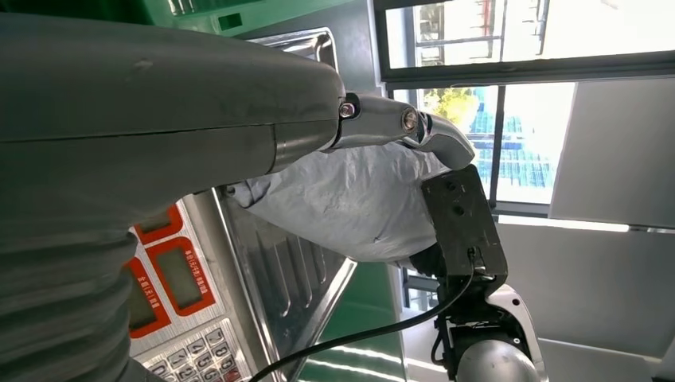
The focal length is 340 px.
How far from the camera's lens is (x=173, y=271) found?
0.767 feet

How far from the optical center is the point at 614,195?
8.458ft
